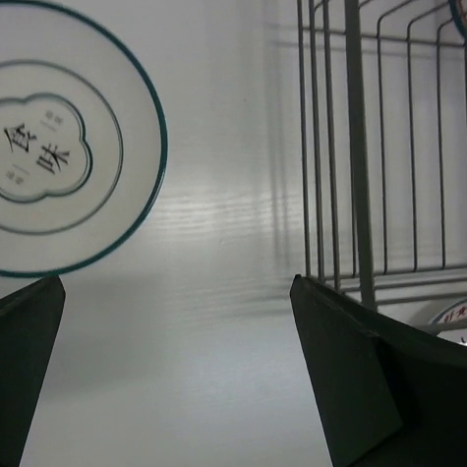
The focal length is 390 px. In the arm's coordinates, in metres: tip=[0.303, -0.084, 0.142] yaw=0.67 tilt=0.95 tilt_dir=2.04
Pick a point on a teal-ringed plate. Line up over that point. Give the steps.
Teal-ringed plate: pixel (20, 133)
Where the gripper would land: (134, 273)
Gap right in the picture: about -0.077 m
Gap up in the picture: about 0.096 m
Picture right, in the arm's axes = (cos(yaw), sin(yaw)) = (cos(0.67), sin(0.67)) = (0.784, 0.621)
Picture up, in the arm's axes = (-sin(yaw), cos(yaw)) = (-0.621, 0.784)
Move = gap right * picture right + gap up * picture up = -0.077 * (0.784, 0.621) + 0.096 * (-0.621, 0.784) = (-0.120, 0.027) m
New position = tip + move = (0.303, -0.084) + (-0.120, 0.027) = (0.183, -0.057) m
Distance to move = sqrt((-0.120)^2 + 0.027^2) = 0.123 m
Lined up to begin with (within 0.02 m)? 0.123 >= 0.02, so no
